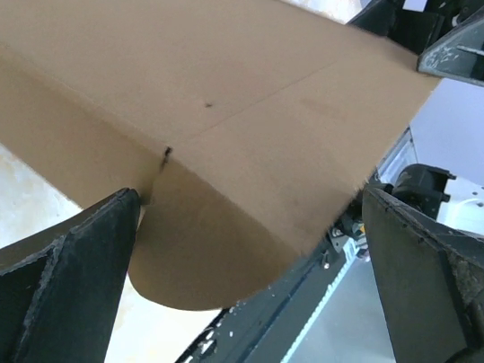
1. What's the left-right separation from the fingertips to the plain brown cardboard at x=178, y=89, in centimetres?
Should be 3.4 cm to the left.
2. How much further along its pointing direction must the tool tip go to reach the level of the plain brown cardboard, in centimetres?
Roughly 5.8 cm ahead of the tips.
